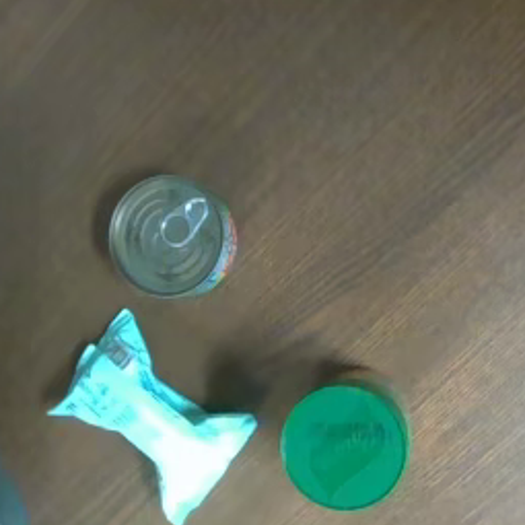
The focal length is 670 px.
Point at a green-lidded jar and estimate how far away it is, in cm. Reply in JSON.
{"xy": [346, 425], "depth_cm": 34.6}
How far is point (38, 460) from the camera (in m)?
0.472
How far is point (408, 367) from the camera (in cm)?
42.1
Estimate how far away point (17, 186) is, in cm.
47.1
